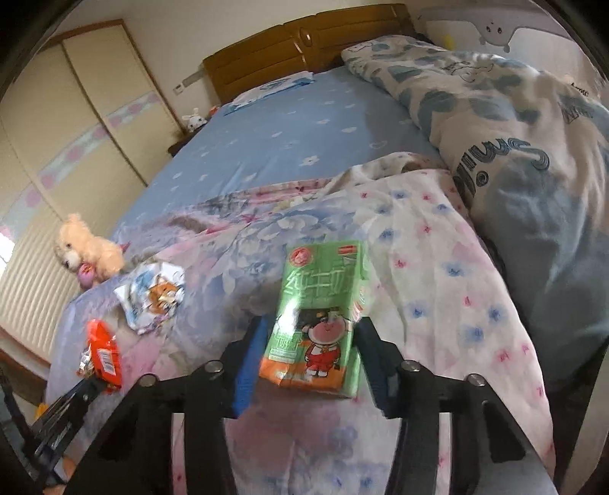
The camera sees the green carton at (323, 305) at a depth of 119 mm.
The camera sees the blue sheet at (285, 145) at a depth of 564 mm.
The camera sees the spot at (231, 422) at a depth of 118 mm.
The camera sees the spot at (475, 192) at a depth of 168 mm.
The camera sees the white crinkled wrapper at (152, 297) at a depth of 177 mm.
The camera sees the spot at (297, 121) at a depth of 675 mm.
